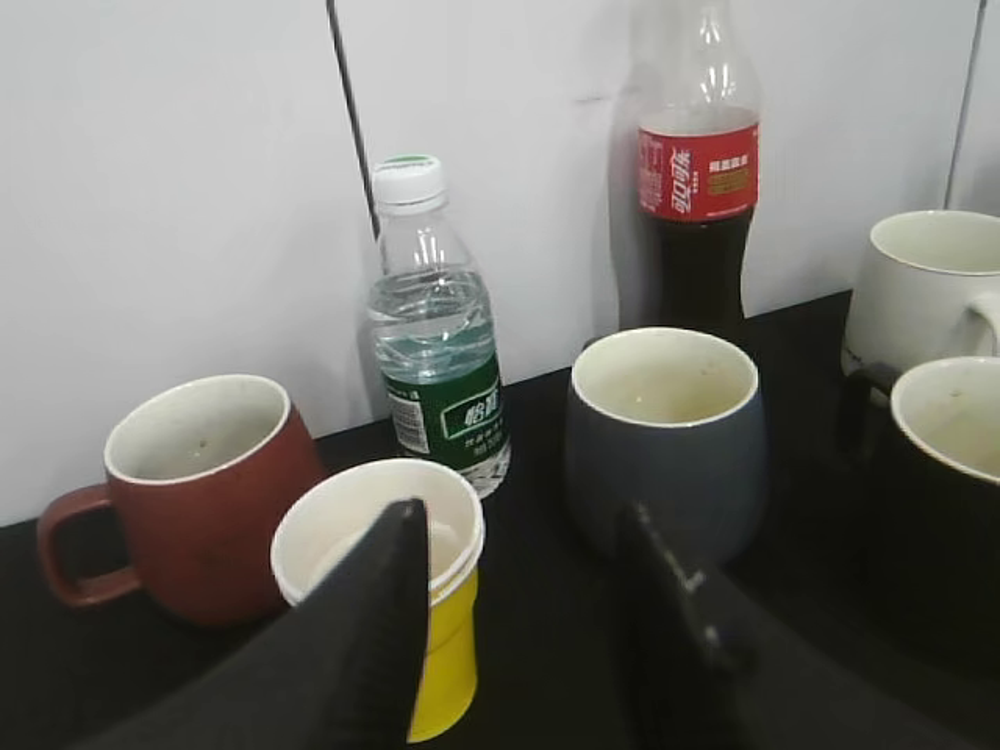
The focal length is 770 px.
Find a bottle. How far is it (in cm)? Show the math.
Pixel: (428, 303)
Opposite edges: (374, 337), (491, 319)
Size in pixels = sqrt((491 - 374)^2 + (337 - 319)^2) = 118 px
Real size ≈ 5.4 cm
Distance = focal length * real size / size in pixels = 770 * 5.4 / 118 = 35.2 cm
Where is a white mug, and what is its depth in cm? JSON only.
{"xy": [925, 303], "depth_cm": 38.3}
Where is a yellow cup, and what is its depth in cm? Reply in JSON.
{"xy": [332, 516], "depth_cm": 27.4}
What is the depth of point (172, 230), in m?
0.377
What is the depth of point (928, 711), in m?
0.269
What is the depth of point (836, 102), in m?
0.477
